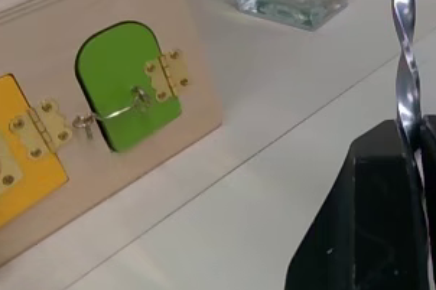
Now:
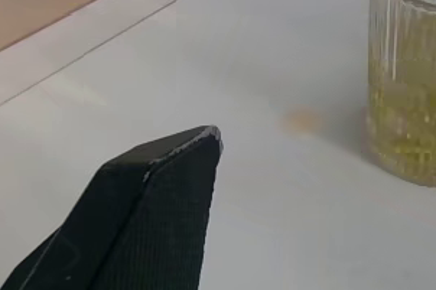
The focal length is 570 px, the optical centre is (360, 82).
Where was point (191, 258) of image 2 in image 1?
on the gripper
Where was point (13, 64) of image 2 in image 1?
[94, 229]
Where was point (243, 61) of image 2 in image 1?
hidden
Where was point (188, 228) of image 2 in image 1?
on the gripper
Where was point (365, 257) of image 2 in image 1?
out of view
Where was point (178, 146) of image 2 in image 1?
on the gripper
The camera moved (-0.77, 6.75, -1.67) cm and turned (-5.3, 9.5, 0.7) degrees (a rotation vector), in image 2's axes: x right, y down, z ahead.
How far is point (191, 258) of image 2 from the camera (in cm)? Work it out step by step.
Same point in image 1: it moves with the camera, so can't triangulate
Depth ~ 8.5 cm
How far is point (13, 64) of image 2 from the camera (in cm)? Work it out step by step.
Same point in image 1: (94, 229)
Lens distortion: too large to triangulate
Depth ~ 31.3 cm
